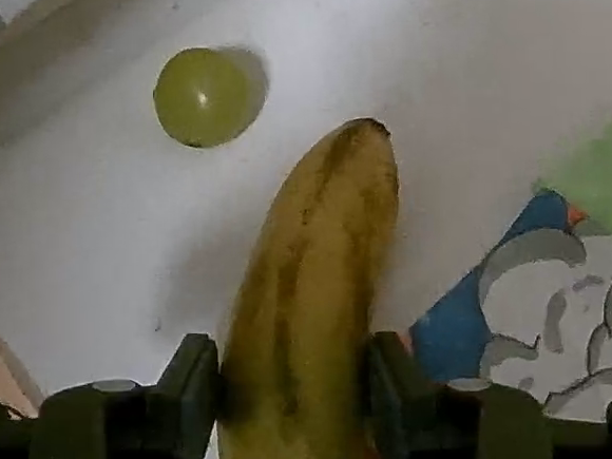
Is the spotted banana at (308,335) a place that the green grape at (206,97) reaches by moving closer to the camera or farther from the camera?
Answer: Closer.
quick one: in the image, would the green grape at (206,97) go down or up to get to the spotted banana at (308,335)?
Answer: Down.
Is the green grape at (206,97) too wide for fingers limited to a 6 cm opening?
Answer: No.
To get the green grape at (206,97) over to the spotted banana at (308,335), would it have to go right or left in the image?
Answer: Right.
